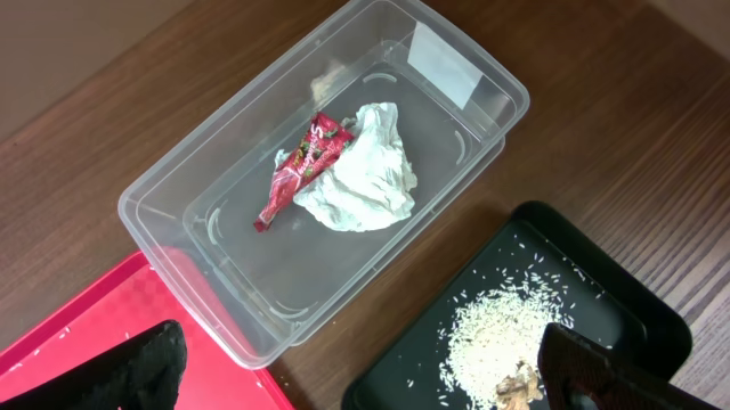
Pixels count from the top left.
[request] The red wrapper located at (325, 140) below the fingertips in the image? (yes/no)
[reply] No.
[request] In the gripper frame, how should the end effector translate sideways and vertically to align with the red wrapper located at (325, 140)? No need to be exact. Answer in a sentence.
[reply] To line the gripper up with the red wrapper located at (325, 140) in its own frame, it should move 2 inches left and 1 inch down.
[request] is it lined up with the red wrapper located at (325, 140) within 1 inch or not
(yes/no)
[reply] no
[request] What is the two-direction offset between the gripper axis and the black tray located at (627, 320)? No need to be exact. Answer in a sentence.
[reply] The in-plane displacement from the gripper axis to the black tray located at (627, 320) amounts to 10 inches right and 7 inches down.
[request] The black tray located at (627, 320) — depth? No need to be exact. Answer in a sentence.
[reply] Looking through the camera, the black tray is about 14 inches away.
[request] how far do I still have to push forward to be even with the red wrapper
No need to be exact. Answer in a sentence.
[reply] The forward offset of the red wrapper from the gripper's fingertips along the tool axis is 12 inches.
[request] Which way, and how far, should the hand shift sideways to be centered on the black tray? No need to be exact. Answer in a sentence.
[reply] Measured left/right from the fingertips, the black tray sits 10 inches right.
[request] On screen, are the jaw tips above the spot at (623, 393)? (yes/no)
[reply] Yes.
